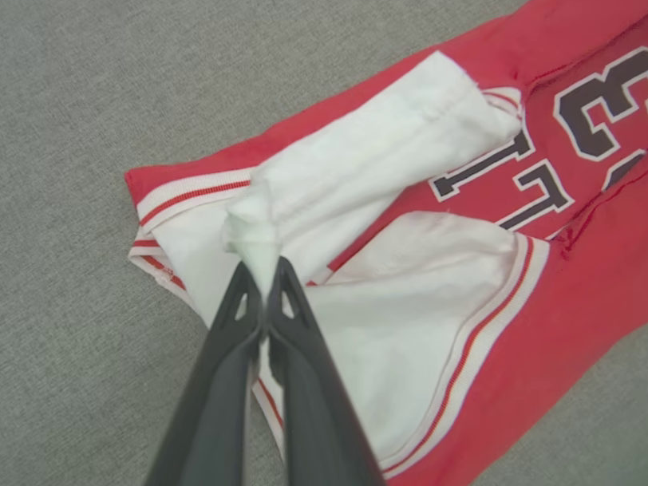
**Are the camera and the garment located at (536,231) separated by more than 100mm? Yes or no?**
yes

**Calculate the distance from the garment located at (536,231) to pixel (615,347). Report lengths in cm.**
7.0cm

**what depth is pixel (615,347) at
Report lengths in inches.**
8.6in

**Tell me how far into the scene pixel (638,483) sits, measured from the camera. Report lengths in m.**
0.213m

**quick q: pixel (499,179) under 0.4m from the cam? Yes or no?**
yes

